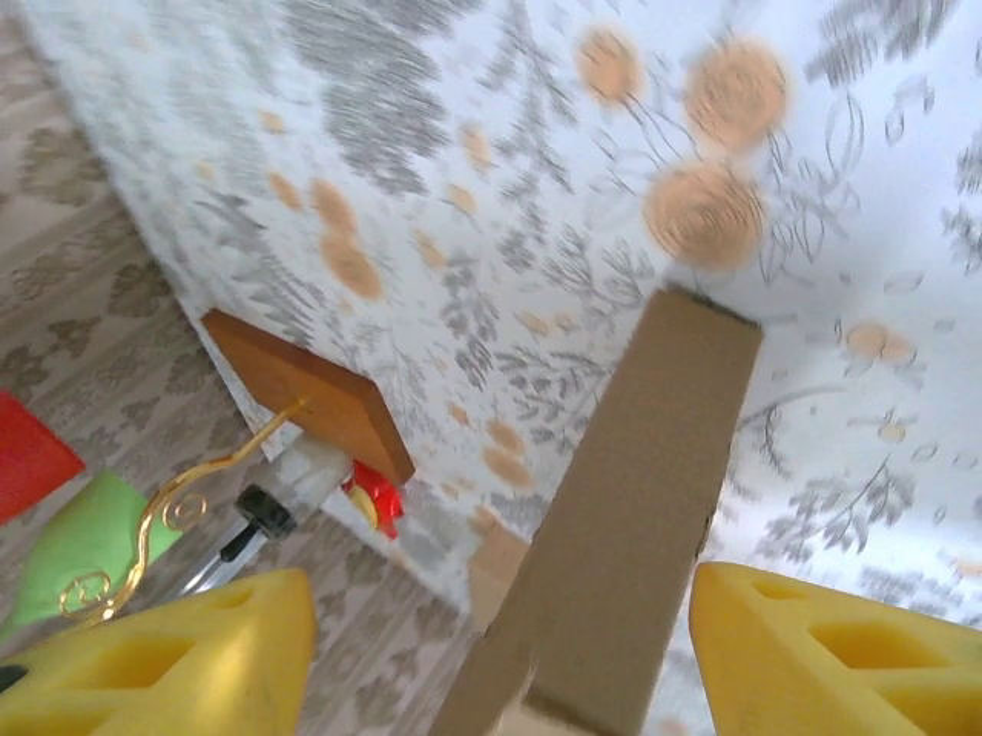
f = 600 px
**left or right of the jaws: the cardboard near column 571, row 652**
It's right for the cardboard near column 571, row 652.

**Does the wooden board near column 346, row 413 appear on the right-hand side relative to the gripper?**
no

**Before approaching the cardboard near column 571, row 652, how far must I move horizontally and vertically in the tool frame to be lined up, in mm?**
It's 18 millimeters right and 52 millimeters down.

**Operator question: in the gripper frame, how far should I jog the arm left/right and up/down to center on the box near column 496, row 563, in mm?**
Shift 2 millimeters right and 279 millimeters down.

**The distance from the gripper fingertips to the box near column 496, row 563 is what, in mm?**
Around 413 millimeters to the box near column 496, row 563.

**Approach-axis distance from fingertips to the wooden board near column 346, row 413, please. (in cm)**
Roughly 35.2 centimeters ahead of the tips.

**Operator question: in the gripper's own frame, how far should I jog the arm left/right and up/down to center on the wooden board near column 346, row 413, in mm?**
Shift 119 millimeters left and 165 millimeters down.

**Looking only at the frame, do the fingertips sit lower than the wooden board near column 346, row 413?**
Yes.

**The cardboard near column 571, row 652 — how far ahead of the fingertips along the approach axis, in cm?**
About 3.2 centimeters.

